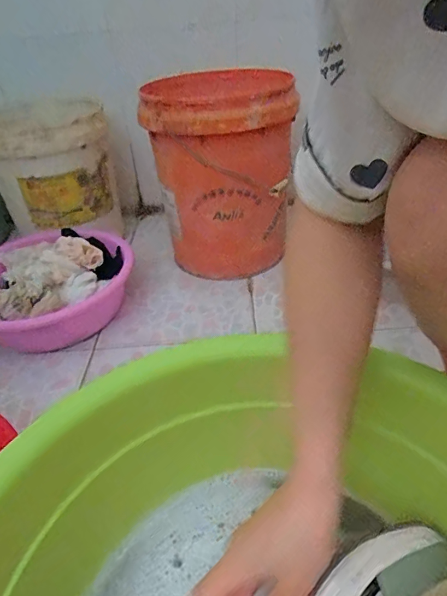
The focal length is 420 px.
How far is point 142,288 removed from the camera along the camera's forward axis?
0.91 m

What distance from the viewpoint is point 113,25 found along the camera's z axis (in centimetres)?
103.2

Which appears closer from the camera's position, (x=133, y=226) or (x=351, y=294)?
(x=351, y=294)

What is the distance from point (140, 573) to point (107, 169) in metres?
0.84

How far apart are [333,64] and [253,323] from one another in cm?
59.7

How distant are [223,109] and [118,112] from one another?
1.365 feet

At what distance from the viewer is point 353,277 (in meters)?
0.34

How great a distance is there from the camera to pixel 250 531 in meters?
0.32

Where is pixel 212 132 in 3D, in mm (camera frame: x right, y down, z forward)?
(-19, -285, 730)

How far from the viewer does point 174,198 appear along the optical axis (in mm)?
859

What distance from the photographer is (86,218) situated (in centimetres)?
96.6

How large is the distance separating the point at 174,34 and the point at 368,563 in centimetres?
106.7

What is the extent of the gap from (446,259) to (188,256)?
2.252ft

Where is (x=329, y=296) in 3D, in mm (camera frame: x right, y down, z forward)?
(85, -2, 342)

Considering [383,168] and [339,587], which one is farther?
[339,587]

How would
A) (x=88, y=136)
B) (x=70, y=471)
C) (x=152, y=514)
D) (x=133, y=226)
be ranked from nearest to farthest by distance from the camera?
(x=70, y=471)
(x=152, y=514)
(x=88, y=136)
(x=133, y=226)

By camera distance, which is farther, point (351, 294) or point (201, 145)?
point (201, 145)

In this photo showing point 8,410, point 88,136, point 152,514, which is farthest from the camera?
point 88,136

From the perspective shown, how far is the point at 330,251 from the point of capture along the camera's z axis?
0.34 metres

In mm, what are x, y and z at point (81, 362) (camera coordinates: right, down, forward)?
(-254, 116, 761)

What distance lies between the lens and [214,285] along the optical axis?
3.069 feet

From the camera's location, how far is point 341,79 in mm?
253

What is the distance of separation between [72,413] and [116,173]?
0.79 m
